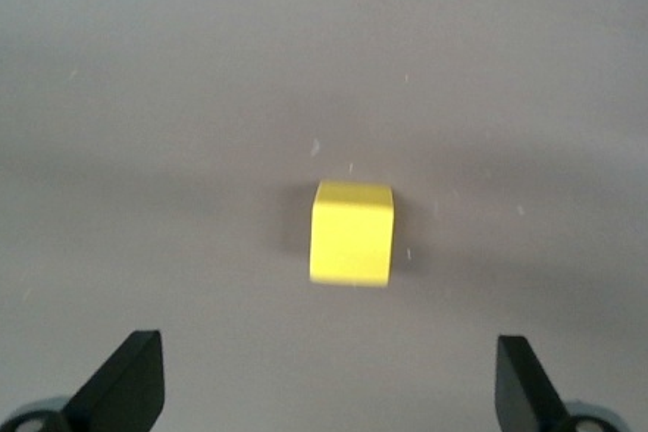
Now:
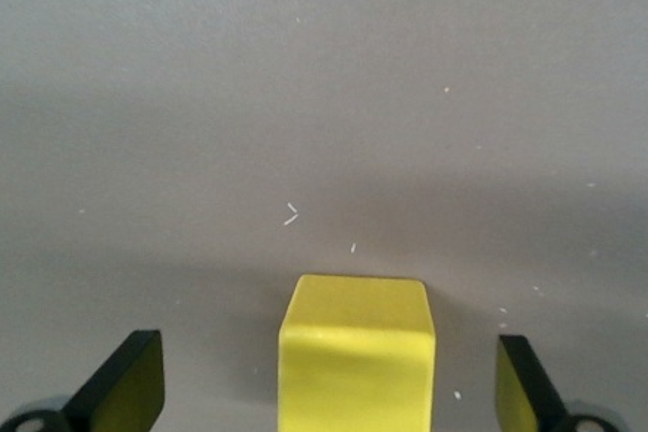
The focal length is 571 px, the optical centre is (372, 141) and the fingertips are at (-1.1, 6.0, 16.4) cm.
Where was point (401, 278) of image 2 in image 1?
[378, 184]
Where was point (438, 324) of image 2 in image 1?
[398, 211]
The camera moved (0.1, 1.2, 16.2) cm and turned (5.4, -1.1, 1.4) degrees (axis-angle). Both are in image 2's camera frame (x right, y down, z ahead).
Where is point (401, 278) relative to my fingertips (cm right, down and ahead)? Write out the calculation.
Match in image 1: (378, 184)
Lens distortion: small
Without the rotation = (378, 184) rotated by (-5.4, 1.1, -1.4) degrees = (391, 238)
Parallax in y = 238 − 278 = -40 px
Pixels from centre = 238 − 141 = 97 px
Depth = (focal length × move down − pixels from centre × move ahead) ÷ parallax = (571 × 1.2 − 97 × 16.2) ÷ (-40) = (685.2 − 1571.4) ÷ (-40) = -886.2 ÷ (-40) = 22.2 cm
Right of the camera = (x − centre x) × depth ÷ focal length = (401 − 372) × 22.2 ÷ 571 = 1.1 cm
Down from the camera = (y − centre y) × depth ÷ focal length = (278 − 141) × 22.2 ÷ 571 = 5.3 cm
From the fingertips = (right, down, depth) − fingertips = (1.1, 5.3, 22.2) − (-1.1, 6.0, 16.4) = (2.2, -0.7, 5.8) cm
Between the fingers? no
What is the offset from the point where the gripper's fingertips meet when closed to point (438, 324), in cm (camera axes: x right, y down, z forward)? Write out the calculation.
Match in image 1: (398, 211)
Lens distortion: small
Without the rotation = (398, 211) rotated by (-5.4, 1.1, -1.4) degrees = (412, 266)
Parallax in y = 266 − 324 = -58 px
Pixels from centre = 266 − 141 = 125 px
Depth = (focal length × move down − pixels from centre × move ahead) ÷ parallax = (571 × 1.2 − 125 × 16.2) ÷ (-58) = (685.2 − 2025) ÷ (-58) = -1339.8 ÷ (-58) = 23.1 cm
Right of the camera = (x − centre x) × depth ÷ focal length = (438 − 372) × 23.1 ÷ 571 = 2.7 cm
Down from the camera = (y − centre y) × depth ÷ focal length = (324 − 141) × 23.1 ÷ 571 = 7.4 cm
From the fingertips = (right, down, depth) − fingertips = (2.7, 7.4, 23.1) − (-1.1, 6.0, 16.4) = (3.8, 1.4, 6.7) cm
Between the fingers? no
